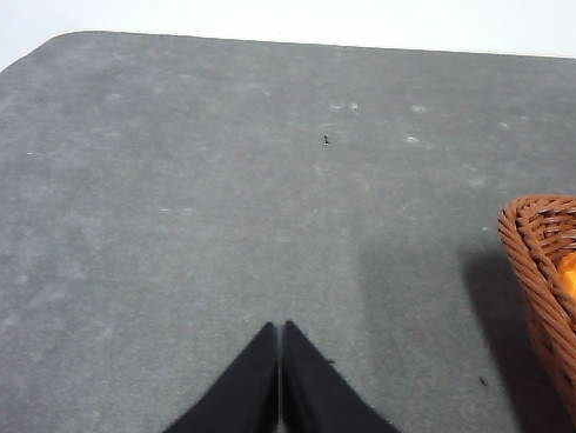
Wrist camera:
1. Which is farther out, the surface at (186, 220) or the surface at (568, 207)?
The surface at (186, 220) is the farther one.
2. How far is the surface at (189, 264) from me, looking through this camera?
That's 33.0 cm.
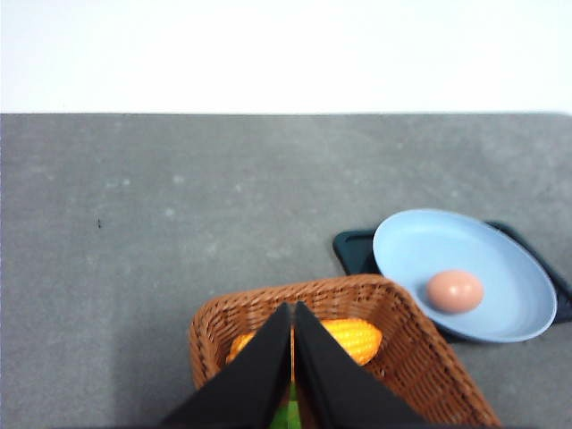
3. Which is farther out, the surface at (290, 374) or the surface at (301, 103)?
The surface at (301, 103) is the farther one.
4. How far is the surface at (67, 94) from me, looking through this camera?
That's 64.5 cm.
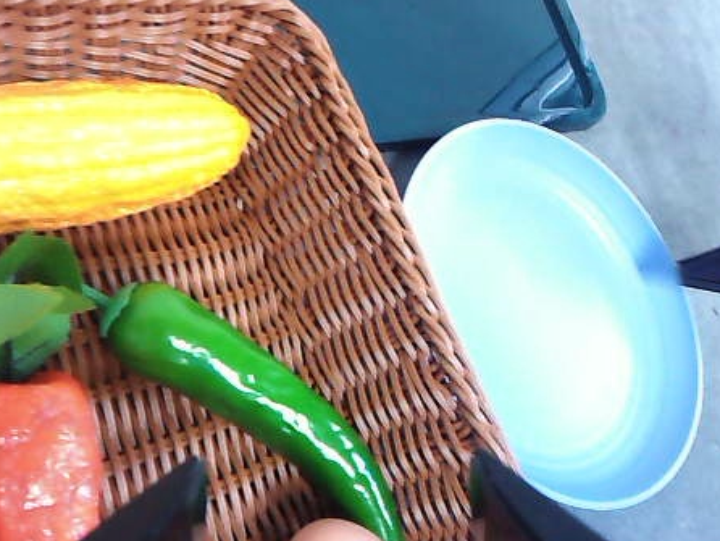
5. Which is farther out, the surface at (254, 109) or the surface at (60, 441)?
The surface at (254, 109) is the farther one.
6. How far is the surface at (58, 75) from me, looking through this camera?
That's 26.3 cm.
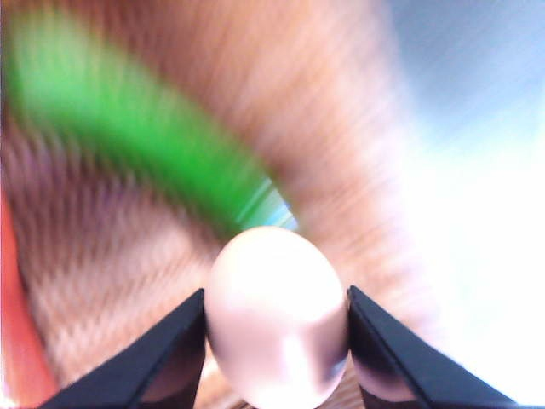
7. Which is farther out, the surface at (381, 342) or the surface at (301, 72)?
The surface at (301, 72) is the farther one.
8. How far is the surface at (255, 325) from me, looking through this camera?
That's 9.8 cm.
